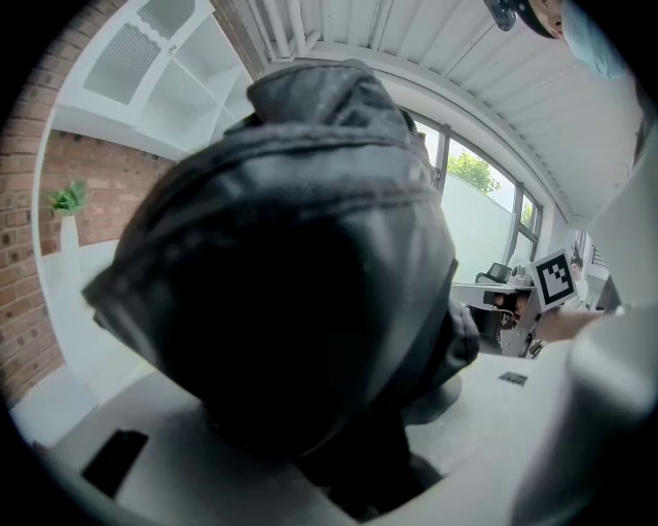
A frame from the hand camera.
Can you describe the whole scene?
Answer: A large black item with seams, resembling a jacket or bag, fills the middle of a fisheye view above a pale surface. Behind it are a brick wall, white shelving with a green plant below, and windows with a tree outside. On the right are a black-and-white square marker and a cluttered desk, and part of a person wearing a light blue face covering shows at the top.
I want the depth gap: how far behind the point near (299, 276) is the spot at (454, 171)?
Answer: 1.38 m
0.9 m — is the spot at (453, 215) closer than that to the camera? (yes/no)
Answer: no
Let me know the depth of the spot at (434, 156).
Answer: 1.42 m
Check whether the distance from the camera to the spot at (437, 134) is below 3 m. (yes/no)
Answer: yes
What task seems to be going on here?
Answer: Handling a black fabric-like item
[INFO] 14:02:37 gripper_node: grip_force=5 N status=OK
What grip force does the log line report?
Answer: The log line reports a grip force of 5 N.
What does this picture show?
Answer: A fisheye view of a bright room with brick walls and white shelves, mostly blocked by a large black, shiny, fabric-like item close to the camera.
